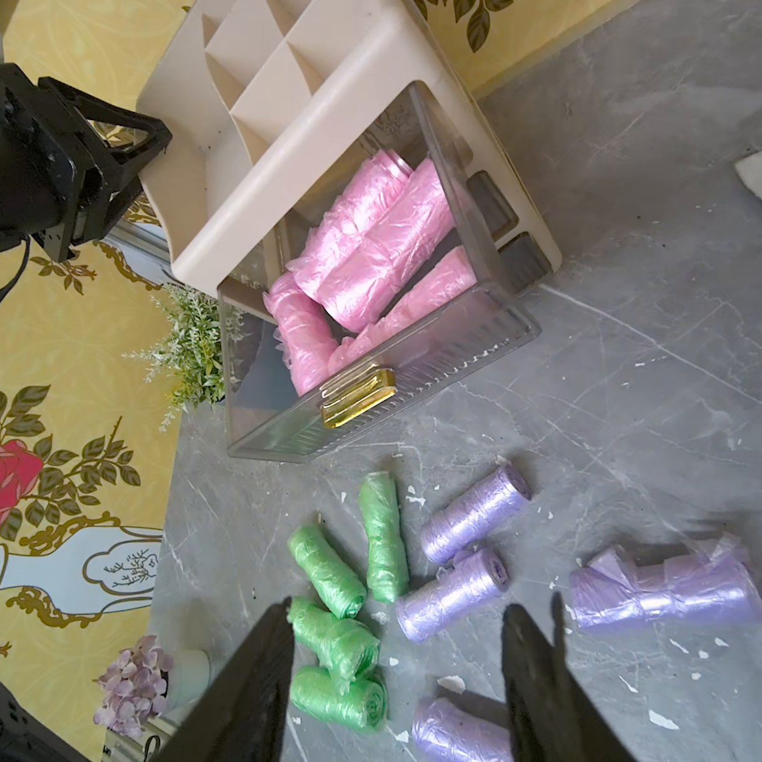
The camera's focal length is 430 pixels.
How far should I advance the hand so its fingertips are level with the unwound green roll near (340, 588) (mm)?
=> 229 mm
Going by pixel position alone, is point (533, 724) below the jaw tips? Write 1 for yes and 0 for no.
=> 1
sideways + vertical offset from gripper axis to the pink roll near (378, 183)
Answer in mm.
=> 6 mm left, 73 mm up
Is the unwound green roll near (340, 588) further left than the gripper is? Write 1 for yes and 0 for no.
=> 1
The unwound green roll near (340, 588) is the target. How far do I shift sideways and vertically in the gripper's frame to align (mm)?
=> 46 mm left, 268 mm down
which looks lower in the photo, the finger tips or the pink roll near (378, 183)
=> the finger tips
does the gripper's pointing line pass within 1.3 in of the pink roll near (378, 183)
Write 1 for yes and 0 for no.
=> 0
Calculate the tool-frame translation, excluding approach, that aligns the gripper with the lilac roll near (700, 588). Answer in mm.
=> 185 mm right, 128 mm down
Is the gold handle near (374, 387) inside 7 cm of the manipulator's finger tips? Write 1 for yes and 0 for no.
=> 0
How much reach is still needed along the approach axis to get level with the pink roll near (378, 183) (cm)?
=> 21.9 cm
